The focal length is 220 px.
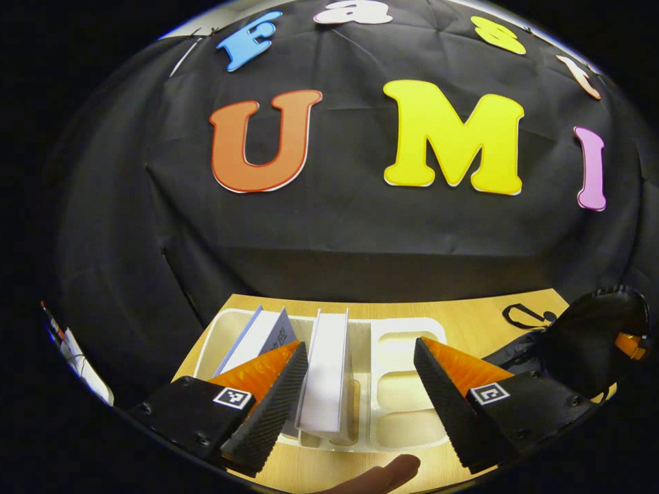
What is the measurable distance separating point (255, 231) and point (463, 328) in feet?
1.966

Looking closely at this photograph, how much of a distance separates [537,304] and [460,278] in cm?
32.6

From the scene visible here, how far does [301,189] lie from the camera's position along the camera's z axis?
478mm

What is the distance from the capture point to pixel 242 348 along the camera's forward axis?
0.626 feet

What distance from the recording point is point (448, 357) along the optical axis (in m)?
0.100

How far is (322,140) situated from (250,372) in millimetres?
473

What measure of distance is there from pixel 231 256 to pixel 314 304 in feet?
0.924

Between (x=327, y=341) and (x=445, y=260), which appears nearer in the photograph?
(x=327, y=341)

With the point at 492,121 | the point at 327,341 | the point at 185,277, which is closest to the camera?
the point at 327,341

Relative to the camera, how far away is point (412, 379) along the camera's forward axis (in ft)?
0.711

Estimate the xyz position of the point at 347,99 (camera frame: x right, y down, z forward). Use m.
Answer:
(0.022, -0.369, 0.374)

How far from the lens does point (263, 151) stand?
1.490 ft

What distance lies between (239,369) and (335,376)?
90mm

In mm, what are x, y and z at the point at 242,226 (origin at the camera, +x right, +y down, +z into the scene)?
(-230, -60, 539)

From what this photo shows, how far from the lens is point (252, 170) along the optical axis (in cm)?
47.6

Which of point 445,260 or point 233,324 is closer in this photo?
point 233,324

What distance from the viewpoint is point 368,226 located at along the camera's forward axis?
19.12 inches

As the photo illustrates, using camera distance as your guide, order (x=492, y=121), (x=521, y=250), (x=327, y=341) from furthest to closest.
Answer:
(x=521, y=250) > (x=492, y=121) > (x=327, y=341)

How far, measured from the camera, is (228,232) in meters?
0.554

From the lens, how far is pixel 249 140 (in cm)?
44.8

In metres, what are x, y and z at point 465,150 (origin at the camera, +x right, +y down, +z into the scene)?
(0.289, -0.248, 0.366)

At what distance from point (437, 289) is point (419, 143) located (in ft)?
1.402

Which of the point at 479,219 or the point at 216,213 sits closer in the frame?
the point at 479,219
